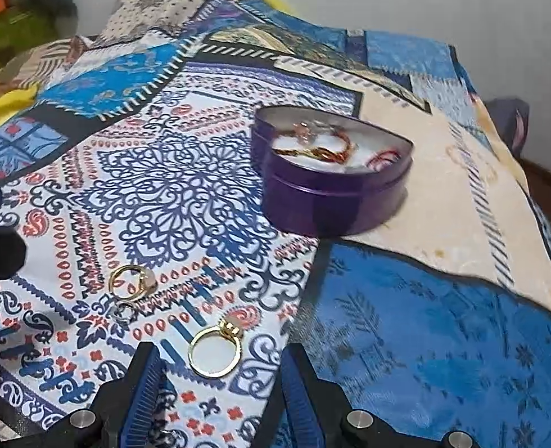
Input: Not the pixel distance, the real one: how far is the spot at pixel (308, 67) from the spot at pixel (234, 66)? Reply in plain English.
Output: Best guess: 2.7 inches.
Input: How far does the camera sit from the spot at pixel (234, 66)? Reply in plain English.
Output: Depth: 12.0 inches.
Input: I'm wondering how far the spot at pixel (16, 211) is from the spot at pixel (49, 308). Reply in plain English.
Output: Around 2.3 inches.
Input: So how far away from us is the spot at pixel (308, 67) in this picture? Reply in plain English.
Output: Its depth is about 12.2 inches.
